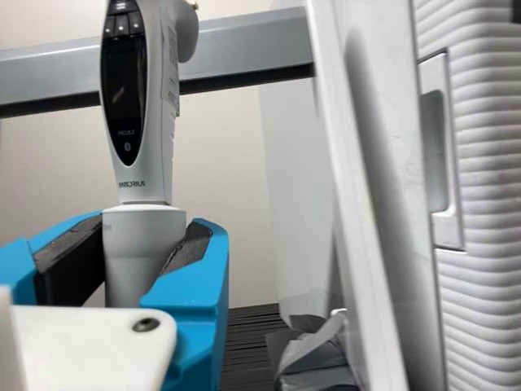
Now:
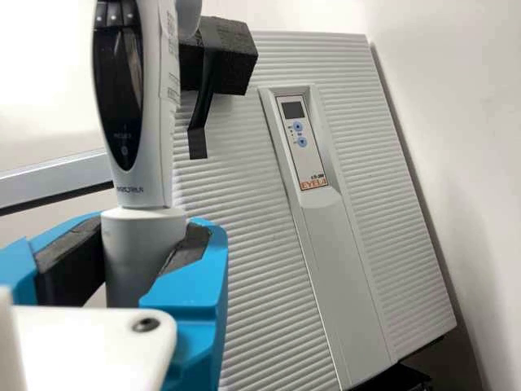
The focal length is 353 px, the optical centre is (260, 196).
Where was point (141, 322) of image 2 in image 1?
on the gripper
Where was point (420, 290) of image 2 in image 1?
out of view
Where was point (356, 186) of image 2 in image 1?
out of view
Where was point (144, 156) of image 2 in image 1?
moved
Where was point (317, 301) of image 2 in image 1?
out of view
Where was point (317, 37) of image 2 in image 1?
out of view
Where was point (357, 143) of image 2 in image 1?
out of view
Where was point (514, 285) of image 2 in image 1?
out of view
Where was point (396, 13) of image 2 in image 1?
out of view
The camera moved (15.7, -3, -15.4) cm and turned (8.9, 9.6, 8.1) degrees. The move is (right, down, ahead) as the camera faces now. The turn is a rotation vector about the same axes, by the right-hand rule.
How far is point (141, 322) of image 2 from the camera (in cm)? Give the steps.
In image 1: it moves with the camera, so can't triangulate
Estimated depth ≈ 6.6 cm
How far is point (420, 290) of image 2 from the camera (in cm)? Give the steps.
In image 1: out of view, so can't triangulate
Estimated depth ≈ 42.0 cm
